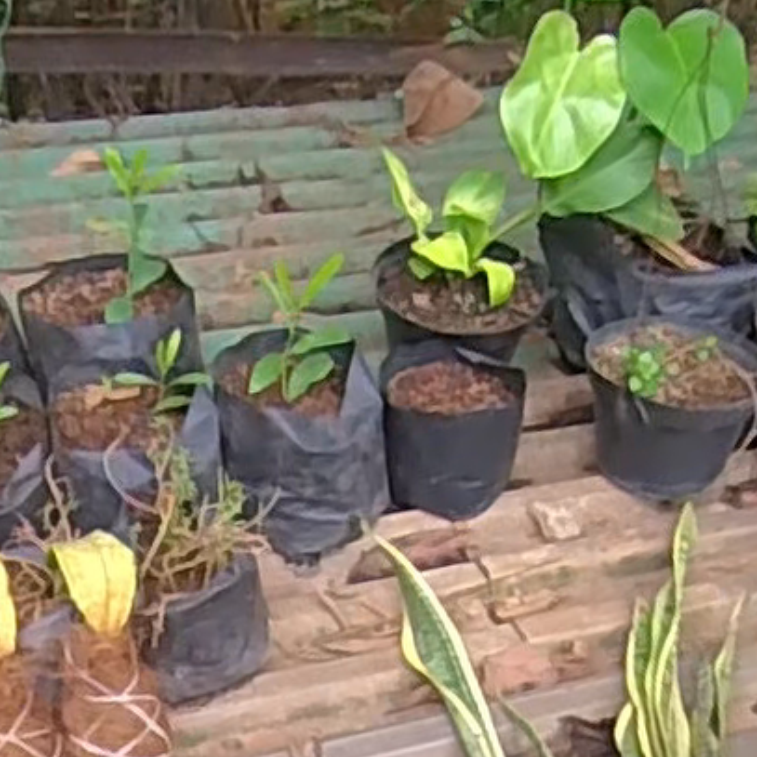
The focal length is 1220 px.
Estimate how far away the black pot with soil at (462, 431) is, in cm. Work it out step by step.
Opposite edges: (453, 345), (453, 522)
Physical span ≈ 17.1 cm
Span in pixels = 522 − 345 = 177 px
Distance = focal length × physical span ÷ span in pixels = 1220 × 17.1 ÷ 177 = 117.9 cm
